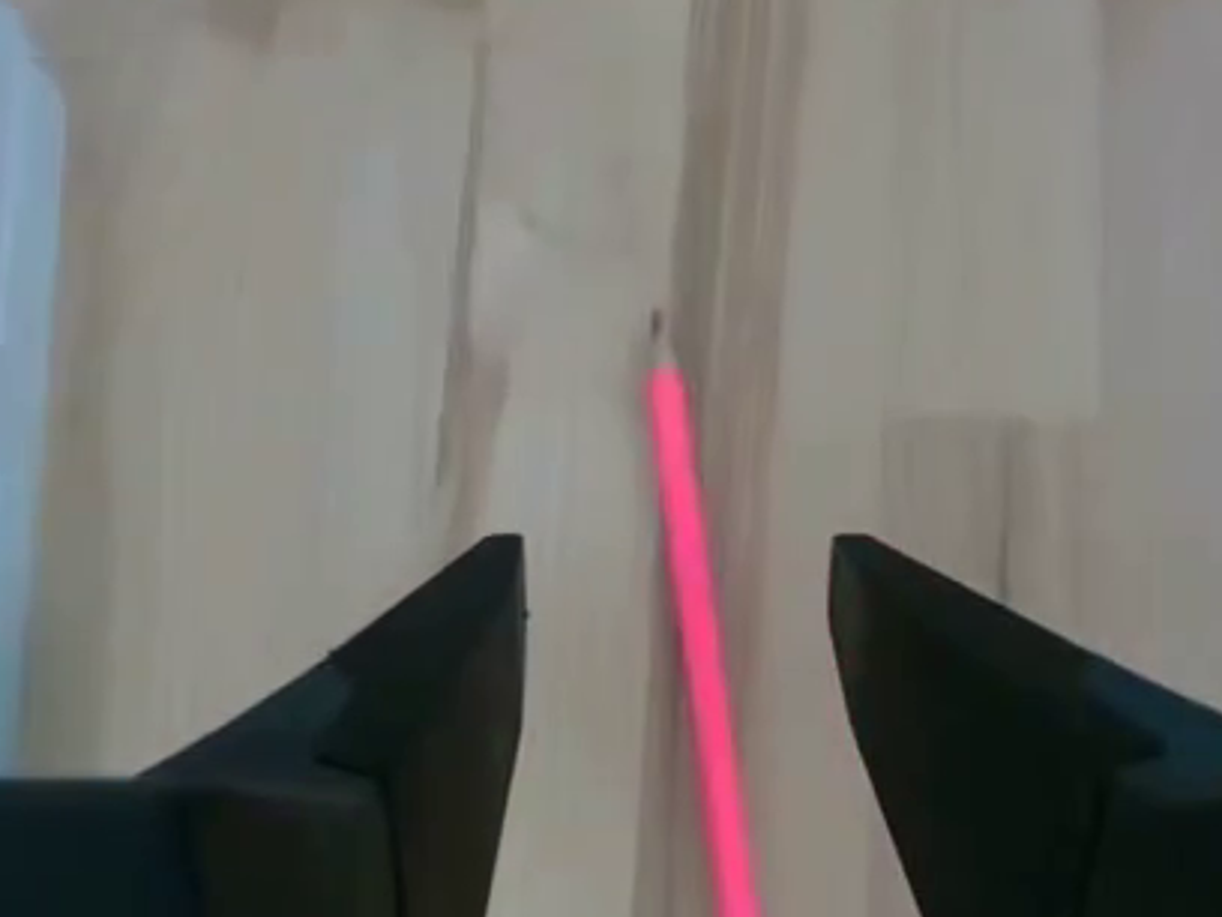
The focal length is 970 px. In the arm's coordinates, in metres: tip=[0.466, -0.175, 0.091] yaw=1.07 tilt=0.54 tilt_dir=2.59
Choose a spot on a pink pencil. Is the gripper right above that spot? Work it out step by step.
Pink pencil: pixel (684, 585)
Going straight down, the gripper lands at: (632, 591)
Gap right in the picture: about 0.010 m
Gap up in the picture: about 0.002 m
Picture right, in the arm's axes = (cos(yaw), sin(yaw)) = (cos(1.07), sin(1.07)) = (0.480, 0.877)
Picture up, in the arm's axes = (-sin(yaw), cos(yaw)) = (-0.877, 0.480)
Move = gap right * picture right + gap up * picture up = 0.010 * (0.480, 0.877) + 0.002 * (-0.877, 0.480) = (0.003, 0.010) m
New position = tip + move = (0.466, -0.175) + (0.003, 0.010) = (0.469, -0.165) m
Length of the move = sqrt(0.003^2 + 0.010^2) = 0.010 m
Lined up (within 0.02 m)? 0.010 < 0.02, so yes
